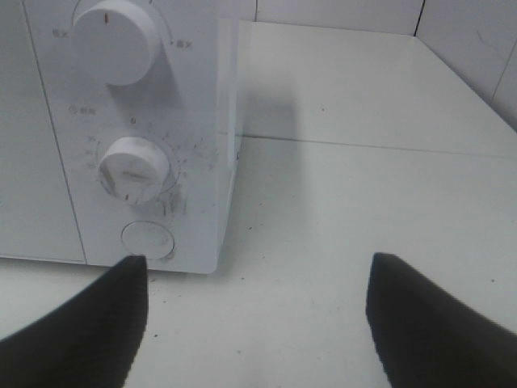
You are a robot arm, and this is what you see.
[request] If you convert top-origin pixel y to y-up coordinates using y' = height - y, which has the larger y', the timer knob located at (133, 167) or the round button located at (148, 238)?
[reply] the timer knob
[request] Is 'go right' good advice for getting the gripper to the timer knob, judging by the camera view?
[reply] no
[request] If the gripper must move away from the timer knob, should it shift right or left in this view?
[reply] right
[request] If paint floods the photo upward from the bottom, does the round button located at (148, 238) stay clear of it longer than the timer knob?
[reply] no
